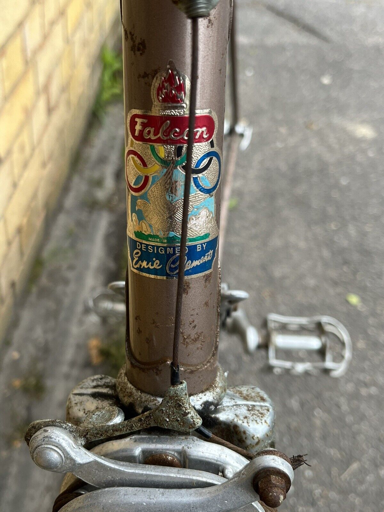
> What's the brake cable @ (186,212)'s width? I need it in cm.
0.2 cm
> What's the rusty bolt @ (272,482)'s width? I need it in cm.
1.3 cm
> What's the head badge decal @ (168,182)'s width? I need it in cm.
3.4 cm
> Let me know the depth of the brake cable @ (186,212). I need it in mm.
263 mm
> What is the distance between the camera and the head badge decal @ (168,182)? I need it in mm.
268 mm
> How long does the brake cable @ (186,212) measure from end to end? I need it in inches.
5.1 in
